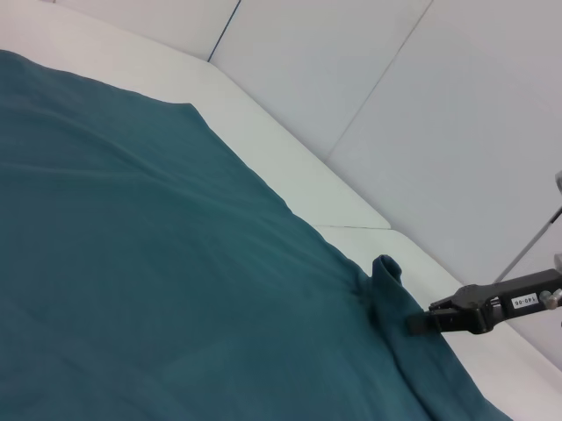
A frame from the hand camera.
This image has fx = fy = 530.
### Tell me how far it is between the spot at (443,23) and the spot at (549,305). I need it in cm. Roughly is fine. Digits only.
55

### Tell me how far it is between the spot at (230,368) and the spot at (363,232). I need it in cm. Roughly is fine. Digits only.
47

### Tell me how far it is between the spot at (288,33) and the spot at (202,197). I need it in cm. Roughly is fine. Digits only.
61

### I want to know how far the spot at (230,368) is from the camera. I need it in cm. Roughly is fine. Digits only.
37

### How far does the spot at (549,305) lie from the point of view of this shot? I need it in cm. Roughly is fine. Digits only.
50

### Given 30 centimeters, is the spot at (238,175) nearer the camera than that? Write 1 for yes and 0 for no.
0

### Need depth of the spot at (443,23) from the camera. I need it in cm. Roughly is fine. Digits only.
87

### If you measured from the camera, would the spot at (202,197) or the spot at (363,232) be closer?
spot at (202,197)

